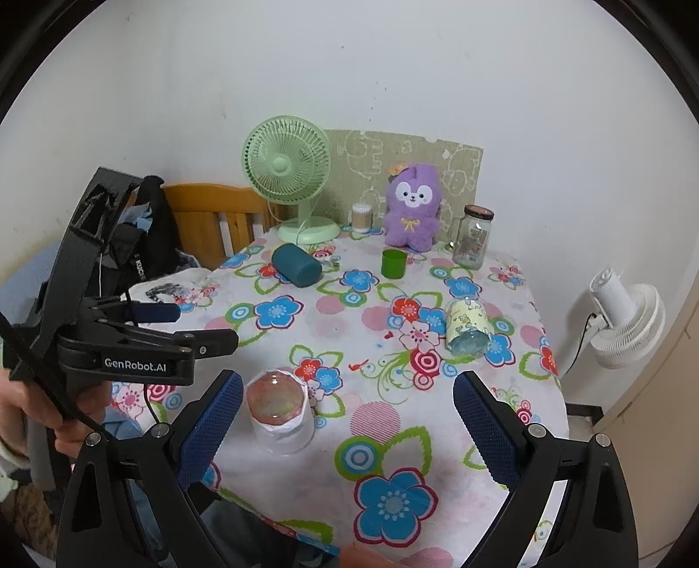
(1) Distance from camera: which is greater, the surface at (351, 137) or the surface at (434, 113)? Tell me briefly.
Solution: The surface at (351, 137), I'd say.
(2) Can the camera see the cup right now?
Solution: Yes
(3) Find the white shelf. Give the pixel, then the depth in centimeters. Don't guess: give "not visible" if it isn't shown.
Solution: not visible
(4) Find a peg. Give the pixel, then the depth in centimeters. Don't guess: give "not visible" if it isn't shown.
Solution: not visible
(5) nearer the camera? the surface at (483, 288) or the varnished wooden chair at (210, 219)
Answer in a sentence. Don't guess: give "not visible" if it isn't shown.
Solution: The surface at (483, 288) is closer to the camera.
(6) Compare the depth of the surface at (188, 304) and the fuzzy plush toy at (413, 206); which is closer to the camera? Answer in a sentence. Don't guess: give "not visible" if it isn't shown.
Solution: The surface at (188, 304) is nearer the lens.
